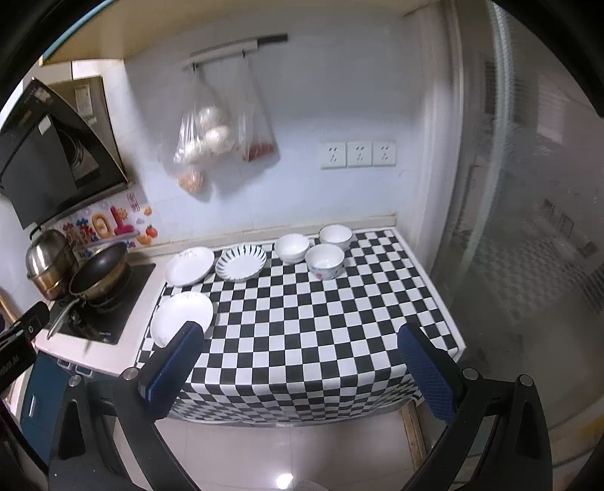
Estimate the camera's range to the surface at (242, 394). ~46.6 centimetres
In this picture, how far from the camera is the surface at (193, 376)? ~47.1 centimetres
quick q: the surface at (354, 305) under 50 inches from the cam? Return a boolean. true
